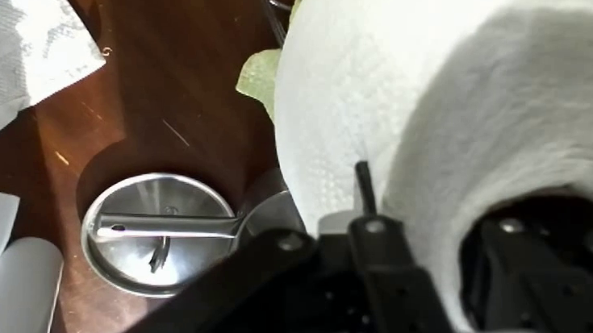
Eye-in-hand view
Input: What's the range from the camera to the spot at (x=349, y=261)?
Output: About 0.121 meters from the camera.
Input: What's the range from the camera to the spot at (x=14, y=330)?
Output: About 0.604 meters from the camera.
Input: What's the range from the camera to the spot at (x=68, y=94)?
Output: About 0.639 meters from the camera.
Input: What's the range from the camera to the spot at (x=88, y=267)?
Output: About 0.760 meters from the camera.
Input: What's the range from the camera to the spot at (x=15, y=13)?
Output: About 0.585 meters from the camera.
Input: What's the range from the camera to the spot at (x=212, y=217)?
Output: About 0.741 meters from the camera.
